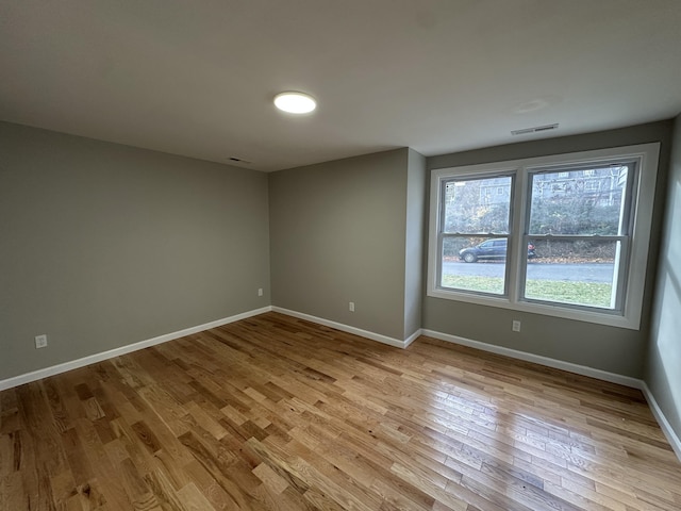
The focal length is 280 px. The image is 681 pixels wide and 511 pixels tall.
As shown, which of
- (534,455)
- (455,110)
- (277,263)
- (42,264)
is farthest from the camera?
(277,263)

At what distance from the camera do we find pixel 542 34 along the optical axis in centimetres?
127

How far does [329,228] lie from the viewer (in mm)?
3861

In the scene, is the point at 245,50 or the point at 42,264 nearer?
the point at 245,50

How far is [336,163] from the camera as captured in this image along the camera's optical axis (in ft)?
12.1

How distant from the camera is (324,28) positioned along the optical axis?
1.25m

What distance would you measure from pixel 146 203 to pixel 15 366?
1.90 m

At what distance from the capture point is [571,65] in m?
1.51

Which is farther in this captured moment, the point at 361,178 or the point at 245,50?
the point at 361,178

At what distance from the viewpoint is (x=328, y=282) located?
3.96 metres

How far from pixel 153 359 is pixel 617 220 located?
15.9 ft

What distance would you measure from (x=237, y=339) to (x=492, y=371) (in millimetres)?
2967

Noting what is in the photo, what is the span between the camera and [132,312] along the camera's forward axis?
3188 millimetres

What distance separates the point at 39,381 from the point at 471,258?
462 cm

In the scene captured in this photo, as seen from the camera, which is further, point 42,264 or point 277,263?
point 277,263

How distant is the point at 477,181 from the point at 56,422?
4.46m

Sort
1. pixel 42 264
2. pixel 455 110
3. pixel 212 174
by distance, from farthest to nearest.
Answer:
pixel 212 174 → pixel 42 264 → pixel 455 110

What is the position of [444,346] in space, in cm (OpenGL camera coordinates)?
(126, -111, -335)

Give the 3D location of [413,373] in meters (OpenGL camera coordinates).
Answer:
(0.73, -1.17, -2.75)

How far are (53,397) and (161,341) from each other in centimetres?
111

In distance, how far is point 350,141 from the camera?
2.86 m

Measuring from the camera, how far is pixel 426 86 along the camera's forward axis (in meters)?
1.75

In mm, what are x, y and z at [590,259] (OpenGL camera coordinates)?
(2444, -36, -2695)
